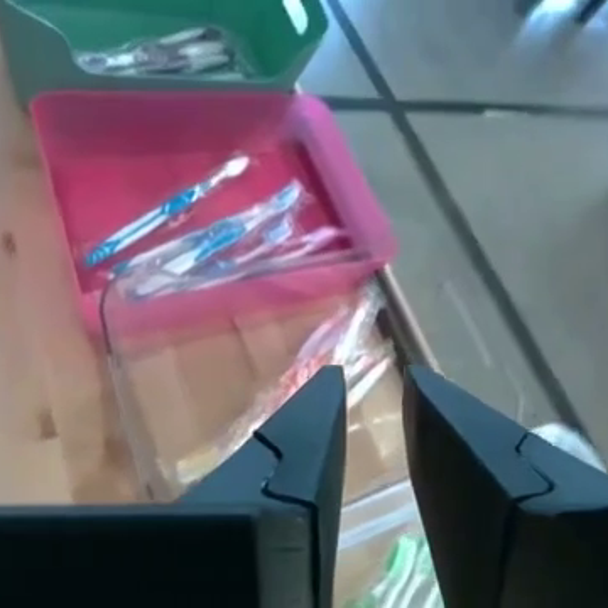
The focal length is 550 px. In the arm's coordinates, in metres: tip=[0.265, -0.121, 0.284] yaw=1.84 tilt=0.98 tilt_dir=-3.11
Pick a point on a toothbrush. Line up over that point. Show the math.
Toothbrush: pixel (127, 235)
Going straight down, the gripper lands at: (189, 574)
Offset right in the picture ≈ -0.085 m
Offset up in the picture ≈ 0.234 m
Picture right, in the arm's axes = (cos(yaw), sin(yaw)) = (cos(1.84), sin(1.84)) = (-0.266, 0.964)
Picture up, in the arm's axes = (-sin(yaw), cos(yaw)) = (-0.964, -0.266)
Move = offset right × picture right + offset up × picture up = -0.085 × (-0.266, 0.964) + 0.234 × (-0.964, -0.266) = (-0.203, -0.144) m
Target = tip + move = (0.265, -0.121) + (-0.203, -0.144) = (0.062, -0.265) m
Length of the move = √((-0.203)² + (-0.144)²) = 0.249 m
Lined up already (within 0.02 m)? 0.249 ≥ 0.02, so no
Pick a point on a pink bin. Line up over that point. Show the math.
Pink bin: pixel (130, 144)
Going straight down, the gripper lands at: (189, 574)
Offset right in the picture ≈ -0.101 m
Offset up in the picture ≈ 0.327 m
Picture right, in the arm's axes = (cos(yaw), sin(yaw)) = (cos(1.84), sin(1.84)) = (-0.266, 0.964)
Picture up, in the arm's axes = (-sin(yaw), cos(yaw)) = (-0.964, -0.266)
Move = offset right × picture right + offset up × picture up = -0.101 × (-0.266, 0.964) + 0.327 × (-0.964, -0.266) = (-0.288, -0.184) m
Target = tip + move = (0.265, -0.121) + (-0.288, -0.184) = (-0.023, -0.305) m
Length of the move = √((-0.288)² + (-0.184)²) = 0.342 m
Lined up already (within 0.02 m)? 0.342 ≥ 0.02, so no
